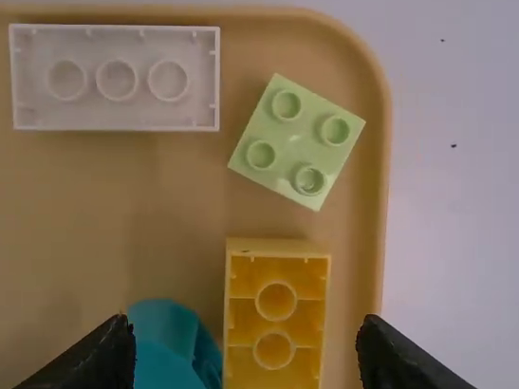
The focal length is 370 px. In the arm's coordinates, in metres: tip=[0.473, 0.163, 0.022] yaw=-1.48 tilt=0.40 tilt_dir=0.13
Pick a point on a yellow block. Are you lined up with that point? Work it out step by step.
Yellow block: pixel (276, 277)
Spot straight below the gripper: (244, 308)
Offset right in the image ~ 0.010 m
Offset up in the image ~ 0.010 m
Image right, in the arm's axes = (cos(yaw), sin(yaw)) = (cos(-1.48), sin(-1.48)) = (0.091, -0.996)
Image up, in the arm's axes = (-sin(yaw), cos(yaw)) = (0.996, 0.091)
Move = offset right * image right + offset up * image up = 0.010 * (0.091, -0.996) + 0.010 * (0.996, 0.091) = (0.011, -0.009) m
New position = tip + move = (0.473, 0.163) + (0.011, -0.009) = (0.484, 0.154) m
Length of the move = sqrt(0.011**2 + (-0.009)**2) = 0.014 m
Lined up (within 0.02 m)? 0.014 < 0.02, so yes
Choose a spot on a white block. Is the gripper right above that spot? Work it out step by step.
White block: pixel (110, 78)
Spot straight below the gripper: (244, 308)
Offset right in the image ~ -0.042 m
Offset up in the image ~ 0.073 m
Image right, in the arm's axes = (cos(yaw), sin(yaw)) = (cos(-1.48), sin(-1.48)) = (0.091, -0.996)
Image up, in the arm's axes = (-sin(yaw), cos(yaw)) = (0.996, 0.091)
Move = offset right * image right + offset up * image up = -0.042 * (0.091, -0.996) + 0.073 * (0.996, 0.091) = (0.069, 0.048) m
New position = tip + move = (0.473, 0.163) + (0.069, 0.048) = (0.542, 0.211) m
Length of the move = sqrt(0.069**2 + 0.048**2) = 0.084 m
Lined up (within 0.02 m)? 0.084 >= 0.02, so no
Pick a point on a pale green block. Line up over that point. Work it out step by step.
Pale green block: pixel (297, 141)
Spot straight below the gripper: (244, 308)
Offset right in the image ~ 0.017 m
Offset up in the image ~ 0.052 m
Image right, in the arm's axes = (cos(yaw), sin(yaw)) = (cos(-1.48), sin(-1.48)) = (0.091, -0.996)
Image up, in the arm's axes = (-sin(yaw), cos(yaw)) = (0.996, 0.091)
Move = offset right * image right + offset up * image up = 0.017 * (0.091, -0.996) + 0.052 * (0.996, 0.091) = (0.053, -0.012) m
New position = tip + move = (0.473, 0.163) + (0.053, -0.012) = (0.526, 0.151) m
Length of the move = sqrt(0.053**2 + (-0.012)**2) = 0.054 m
Lined up before the move (within 0.02 m)? 0.054 >= 0.02, so no
